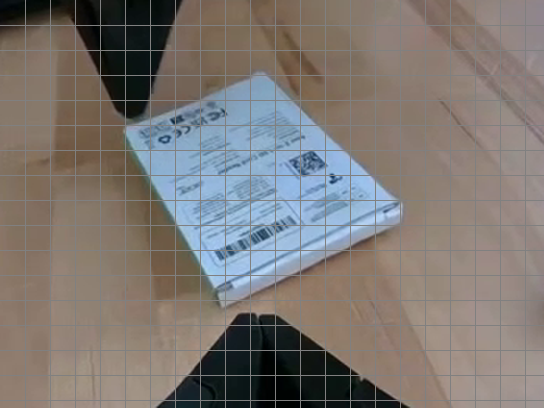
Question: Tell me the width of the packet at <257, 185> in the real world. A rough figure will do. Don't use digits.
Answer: Eighty-three millimetres.

